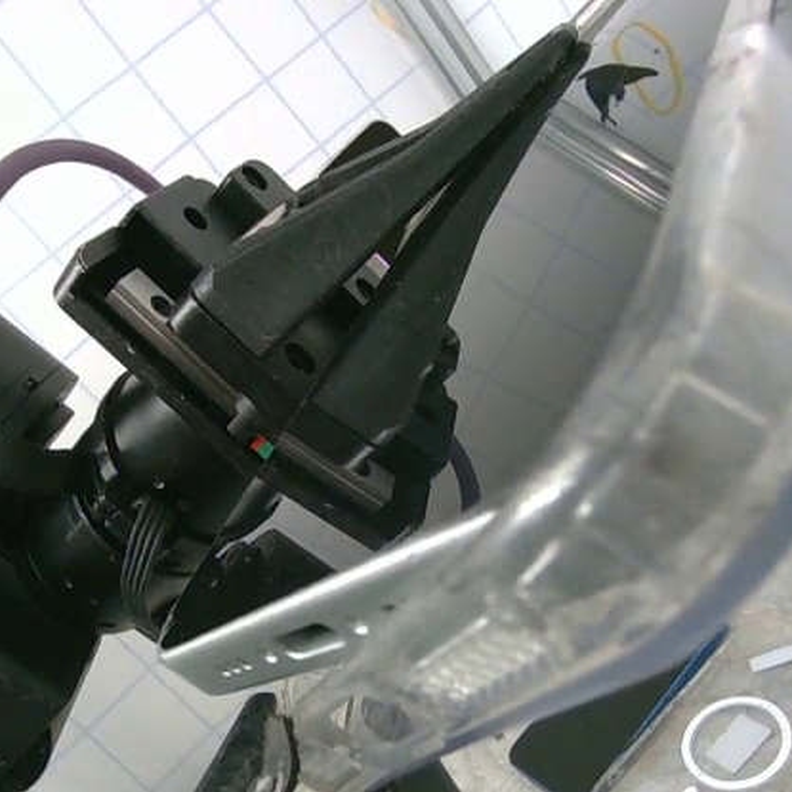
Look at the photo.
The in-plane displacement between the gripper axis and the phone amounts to 0.144 m right and 0.275 m down.
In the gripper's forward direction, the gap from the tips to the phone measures 0.250 m.
